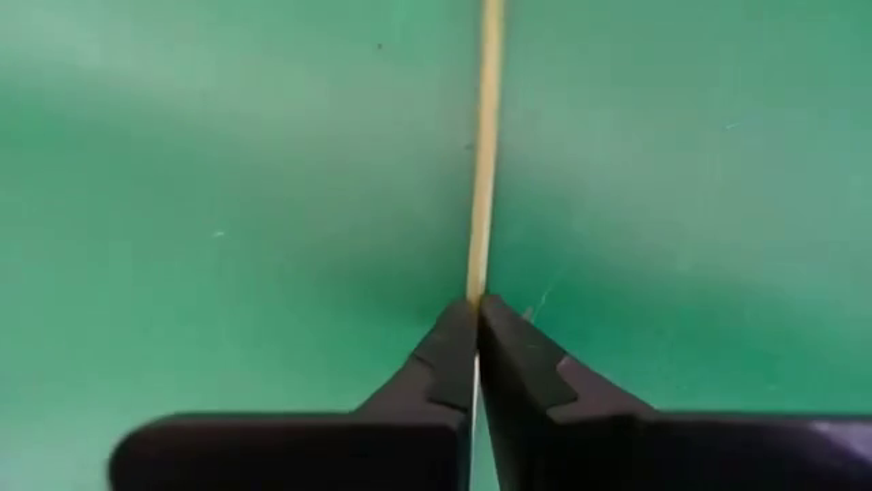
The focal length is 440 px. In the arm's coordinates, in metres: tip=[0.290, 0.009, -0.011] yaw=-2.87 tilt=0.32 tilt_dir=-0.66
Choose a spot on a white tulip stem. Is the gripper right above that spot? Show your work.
White tulip stem: pixel (484, 152)
Where the gripper would land: (477, 318)
Error right in the picture ≈ 0.001 m
Error up in the picture ≈ 0.040 m
Picture right, in the arm's axes = (cos(yaw), sin(yaw)) = (cos(-2.87), sin(-2.87)) = (-0.963, -0.268)
Picture up, in the arm's axes = (-sin(yaw), cos(yaw)) = (0.268, -0.963)
Move = error right × picture right + error up × picture up = 0.001 × (-0.963, -0.268) + 0.040 × (0.268, -0.963) = (0.010, -0.039) m
Target = tip + move = (0.290, 0.009) + (0.010, -0.039) = (0.300, -0.030) m
Distance to move = √(0.010² + (-0.039)²) = 0.040 m
Lined up (within 0.02 m)? 0.040 ≥ 0.02, so no
